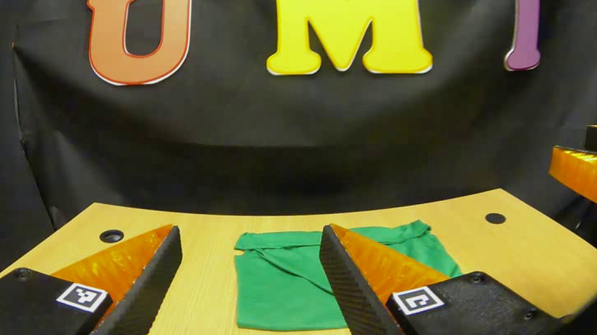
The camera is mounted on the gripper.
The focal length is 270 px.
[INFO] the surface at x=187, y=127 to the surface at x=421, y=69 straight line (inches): 19.2
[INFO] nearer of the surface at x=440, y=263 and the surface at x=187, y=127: surface at x=440, y=263
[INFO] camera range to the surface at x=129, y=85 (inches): 16.8
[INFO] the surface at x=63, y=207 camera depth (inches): 20.6
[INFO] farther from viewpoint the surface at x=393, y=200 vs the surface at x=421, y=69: surface at x=393, y=200
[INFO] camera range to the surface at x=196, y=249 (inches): 18.0
